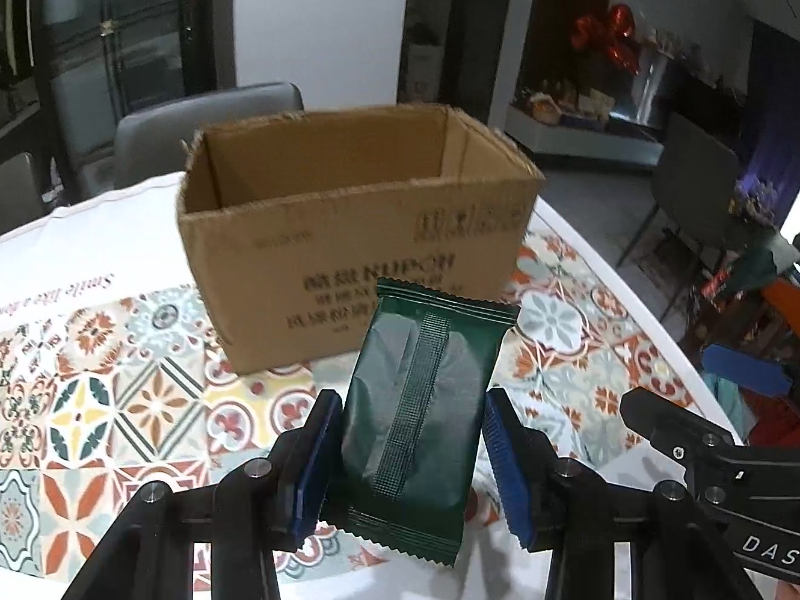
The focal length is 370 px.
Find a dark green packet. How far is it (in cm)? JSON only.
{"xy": [400, 483], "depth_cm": 10.0}
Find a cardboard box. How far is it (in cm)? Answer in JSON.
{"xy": [296, 209], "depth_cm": 18.1}
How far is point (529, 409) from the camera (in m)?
0.274
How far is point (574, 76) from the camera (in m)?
2.095
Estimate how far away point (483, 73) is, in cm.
246.5
